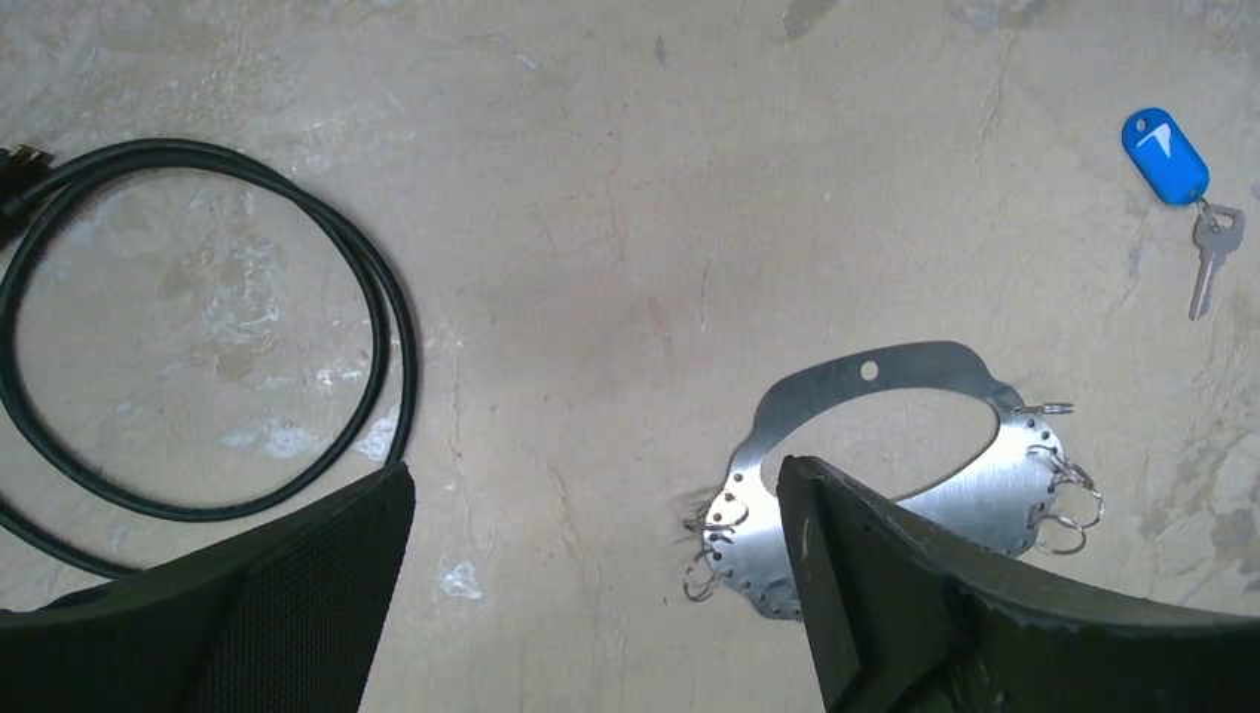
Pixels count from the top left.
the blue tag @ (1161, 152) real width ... 2.3 centimeters
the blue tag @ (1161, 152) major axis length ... 4.9 centimeters
